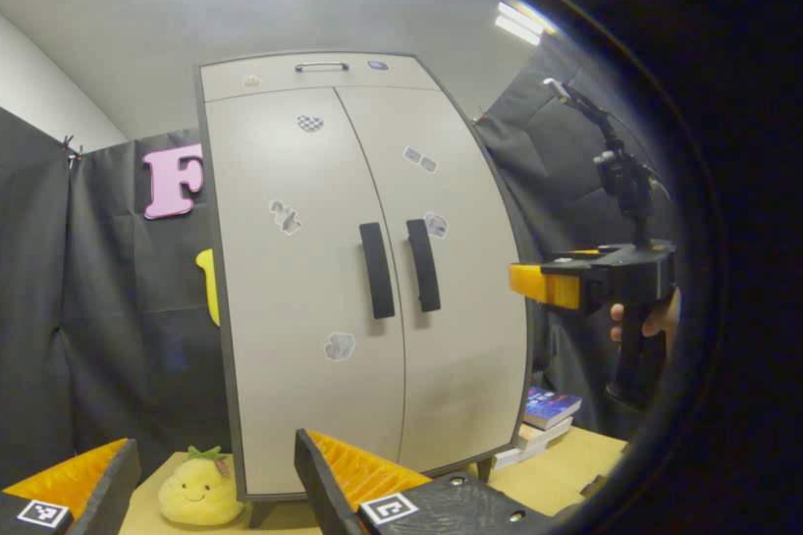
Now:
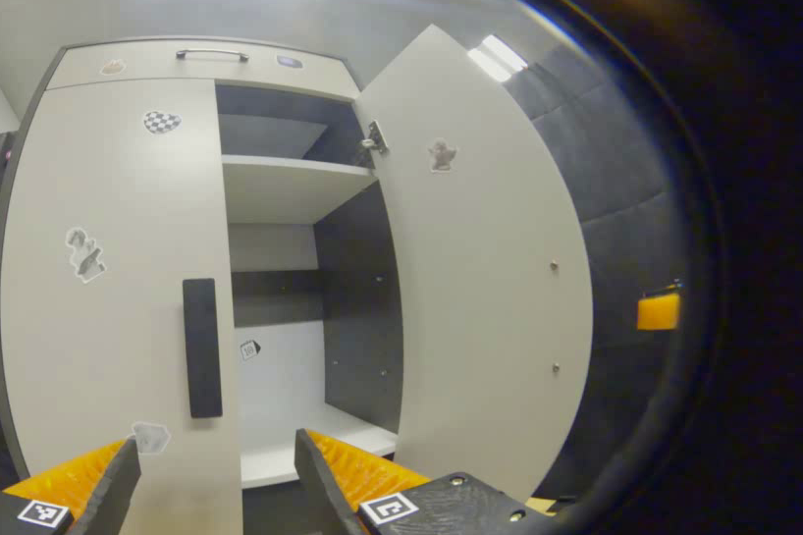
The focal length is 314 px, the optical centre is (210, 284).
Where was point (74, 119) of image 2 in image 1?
[242, 124]
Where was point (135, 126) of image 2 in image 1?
[292, 127]
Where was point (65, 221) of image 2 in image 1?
[263, 196]
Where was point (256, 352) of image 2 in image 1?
hidden
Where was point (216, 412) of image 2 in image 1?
[387, 323]
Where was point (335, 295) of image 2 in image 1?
hidden
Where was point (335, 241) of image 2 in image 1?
hidden
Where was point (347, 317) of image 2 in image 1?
hidden
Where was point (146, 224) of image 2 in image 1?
[321, 195]
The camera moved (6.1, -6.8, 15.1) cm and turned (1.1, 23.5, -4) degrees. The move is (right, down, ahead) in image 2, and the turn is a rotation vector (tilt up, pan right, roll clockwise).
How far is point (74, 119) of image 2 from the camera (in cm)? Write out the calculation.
Match in image 1: (242, 124)
Lens distortion: too large to triangulate
Depth ≈ 35.0 cm
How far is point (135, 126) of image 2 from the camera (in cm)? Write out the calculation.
Match in image 1: (292, 127)
Lens distortion: too large to triangulate
Depth ≈ 36.2 cm
